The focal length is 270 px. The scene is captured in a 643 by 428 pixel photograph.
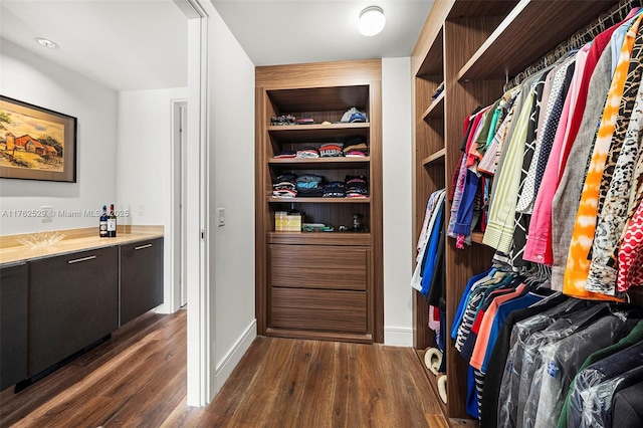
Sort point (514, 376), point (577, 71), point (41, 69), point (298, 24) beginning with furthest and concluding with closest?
point (41, 69), point (298, 24), point (514, 376), point (577, 71)

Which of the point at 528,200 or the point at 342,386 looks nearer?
the point at 528,200

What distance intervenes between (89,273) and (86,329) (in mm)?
403

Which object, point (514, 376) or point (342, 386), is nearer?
point (514, 376)

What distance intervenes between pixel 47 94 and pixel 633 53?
11.6ft

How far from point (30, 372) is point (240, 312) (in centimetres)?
123

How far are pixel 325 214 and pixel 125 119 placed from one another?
2.38 metres

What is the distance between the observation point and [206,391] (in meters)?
1.53

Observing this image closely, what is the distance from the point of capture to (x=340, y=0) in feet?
5.18

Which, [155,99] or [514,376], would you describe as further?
[155,99]

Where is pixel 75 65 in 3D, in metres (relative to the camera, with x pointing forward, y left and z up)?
(2.43, 2.18, 1.31)

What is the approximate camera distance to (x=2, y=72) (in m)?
2.04

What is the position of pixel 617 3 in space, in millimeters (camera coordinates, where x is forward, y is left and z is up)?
(886, -958, 681)

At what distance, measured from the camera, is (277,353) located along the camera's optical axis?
2.08m

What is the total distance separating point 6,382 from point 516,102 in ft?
9.29

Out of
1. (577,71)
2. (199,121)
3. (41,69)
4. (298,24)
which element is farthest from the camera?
(41,69)

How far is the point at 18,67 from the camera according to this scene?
2.13 m

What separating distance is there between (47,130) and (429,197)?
3.18m

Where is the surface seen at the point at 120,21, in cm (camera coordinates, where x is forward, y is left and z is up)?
(182, 134, 128)

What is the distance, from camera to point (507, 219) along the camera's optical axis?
91cm

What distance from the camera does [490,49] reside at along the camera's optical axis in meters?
1.14

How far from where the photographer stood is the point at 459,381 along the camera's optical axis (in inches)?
55.6

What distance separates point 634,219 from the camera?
1.66 ft
